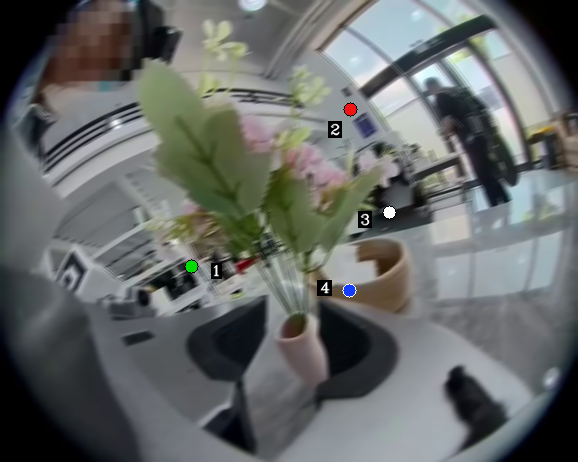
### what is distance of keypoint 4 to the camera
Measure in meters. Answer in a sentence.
Its depth is about 0.170 meters.

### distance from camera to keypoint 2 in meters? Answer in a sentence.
The depth is 2.162 meters.

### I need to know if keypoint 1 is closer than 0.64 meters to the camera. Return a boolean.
false

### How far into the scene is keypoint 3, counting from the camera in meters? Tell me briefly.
Roughly 2.685 meters from the viewpoint.

